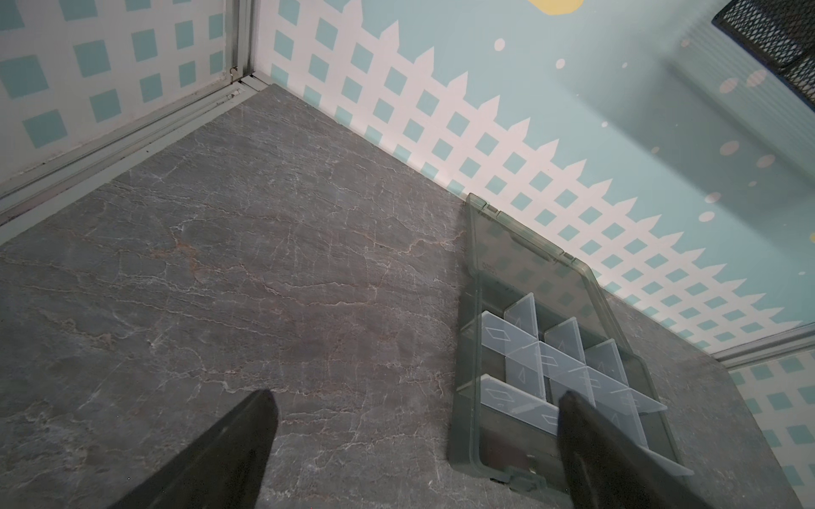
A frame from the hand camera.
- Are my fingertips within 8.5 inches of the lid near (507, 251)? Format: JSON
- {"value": false}
